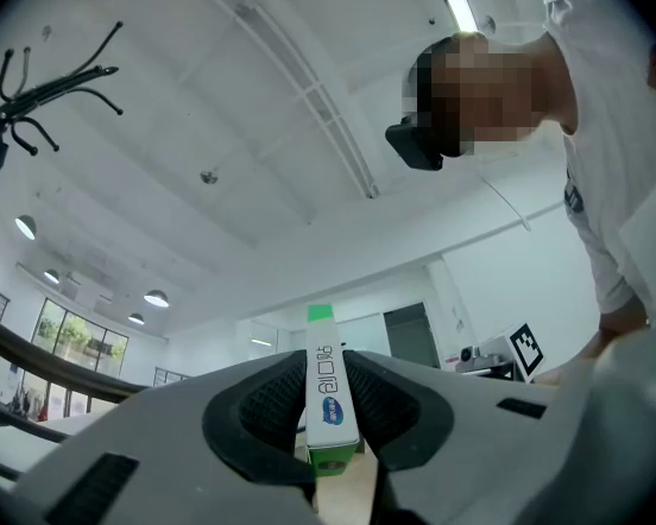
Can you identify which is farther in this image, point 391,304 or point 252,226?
point 391,304

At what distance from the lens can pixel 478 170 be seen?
4.523ft

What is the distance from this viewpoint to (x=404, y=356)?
3.685 meters

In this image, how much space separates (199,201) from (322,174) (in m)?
1.488

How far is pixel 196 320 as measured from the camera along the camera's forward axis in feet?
8.299

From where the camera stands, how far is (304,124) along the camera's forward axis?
1.298 m

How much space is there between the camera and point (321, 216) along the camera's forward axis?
2.113m

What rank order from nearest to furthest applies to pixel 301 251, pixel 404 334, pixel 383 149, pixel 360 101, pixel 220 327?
pixel 360 101, pixel 383 149, pixel 301 251, pixel 220 327, pixel 404 334

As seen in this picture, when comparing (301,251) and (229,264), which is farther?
(229,264)

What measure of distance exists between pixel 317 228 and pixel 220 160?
1261mm

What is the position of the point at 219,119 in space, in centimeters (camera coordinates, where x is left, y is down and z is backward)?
(92.0, -124.2, -115.2)

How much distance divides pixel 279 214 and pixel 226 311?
1.521 metres

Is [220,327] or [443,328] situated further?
[220,327]

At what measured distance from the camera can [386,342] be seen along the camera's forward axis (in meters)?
2.389

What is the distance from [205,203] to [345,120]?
1774 mm

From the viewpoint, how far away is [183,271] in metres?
2.600

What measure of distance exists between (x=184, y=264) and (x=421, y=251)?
3.332 meters

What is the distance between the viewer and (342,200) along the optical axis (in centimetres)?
200.3

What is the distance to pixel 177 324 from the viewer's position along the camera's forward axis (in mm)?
2837

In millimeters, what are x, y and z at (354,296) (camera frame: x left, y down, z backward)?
(-445, 563, -2932)

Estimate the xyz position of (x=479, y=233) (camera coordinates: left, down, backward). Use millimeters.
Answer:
(-1181, -231, -1162)

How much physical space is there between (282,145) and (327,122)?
47.6cm

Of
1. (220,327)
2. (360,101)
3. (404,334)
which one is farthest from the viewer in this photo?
(404,334)
